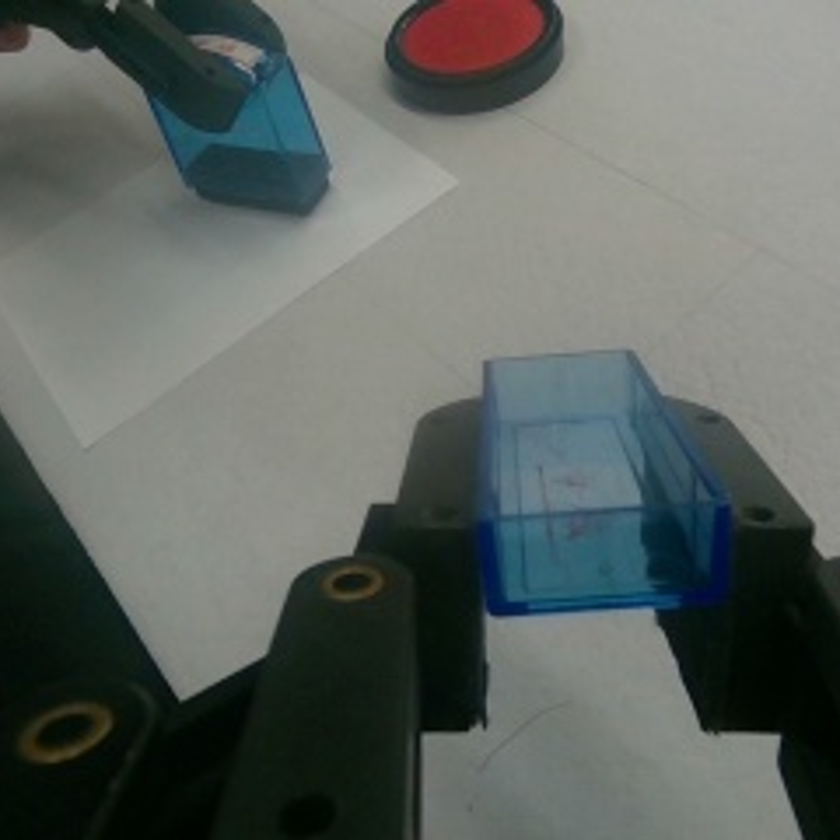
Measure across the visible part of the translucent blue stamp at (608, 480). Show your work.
True size: about 2.5 cm
Edge pixels: (482, 486), (716, 476)
Size in the image = sqrt((716 - 482)^2 + (486 - 476)^2) = 234 px
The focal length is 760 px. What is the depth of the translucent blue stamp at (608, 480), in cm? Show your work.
Depth = focal length * true size / size in the image = 760 * 2.5 / 234 = 8.1 cm
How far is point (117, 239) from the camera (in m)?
0.28
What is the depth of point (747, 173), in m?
0.24
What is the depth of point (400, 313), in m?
0.23
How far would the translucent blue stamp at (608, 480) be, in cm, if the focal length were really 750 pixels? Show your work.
Depth = focal length * true size / size in the image = 750 * 2.5 / 234 = 8.0 cm
